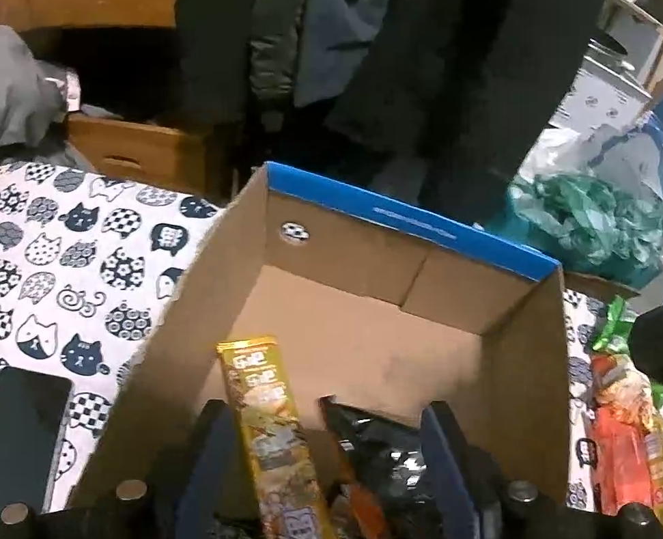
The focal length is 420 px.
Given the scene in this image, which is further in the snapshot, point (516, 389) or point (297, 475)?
point (516, 389)

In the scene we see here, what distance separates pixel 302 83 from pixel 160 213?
10.84 inches

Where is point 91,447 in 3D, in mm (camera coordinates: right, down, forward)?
(-178, 128, 251)

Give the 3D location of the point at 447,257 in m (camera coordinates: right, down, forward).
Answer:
(0.086, -0.009, 0.302)

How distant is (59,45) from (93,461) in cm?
88.9

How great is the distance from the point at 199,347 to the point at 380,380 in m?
0.144

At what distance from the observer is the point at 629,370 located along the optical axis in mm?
324

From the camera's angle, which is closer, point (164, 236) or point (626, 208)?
point (164, 236)

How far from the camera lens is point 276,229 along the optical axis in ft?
1.098

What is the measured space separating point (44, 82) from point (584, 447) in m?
0.930

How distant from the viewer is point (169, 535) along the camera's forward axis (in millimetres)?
62

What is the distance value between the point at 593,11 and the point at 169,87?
77.7 cm

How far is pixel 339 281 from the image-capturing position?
0.359 metres

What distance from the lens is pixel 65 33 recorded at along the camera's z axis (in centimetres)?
62.8

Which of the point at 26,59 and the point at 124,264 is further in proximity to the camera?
the point at 26,59

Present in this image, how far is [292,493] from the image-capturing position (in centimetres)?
21.3

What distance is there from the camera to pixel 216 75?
52.2 cm

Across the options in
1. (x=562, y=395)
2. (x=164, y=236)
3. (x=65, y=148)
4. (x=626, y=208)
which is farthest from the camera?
(x=65, y=148)

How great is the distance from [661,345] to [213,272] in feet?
0.772

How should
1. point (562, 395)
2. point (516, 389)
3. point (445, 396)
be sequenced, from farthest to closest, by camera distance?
point (445, 396) → point (516, 389) → point (562, 395)

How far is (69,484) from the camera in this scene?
229mm

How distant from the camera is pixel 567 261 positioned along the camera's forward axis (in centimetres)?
52.4

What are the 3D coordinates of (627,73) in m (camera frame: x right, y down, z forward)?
(0.623, -0.427, 0.648)
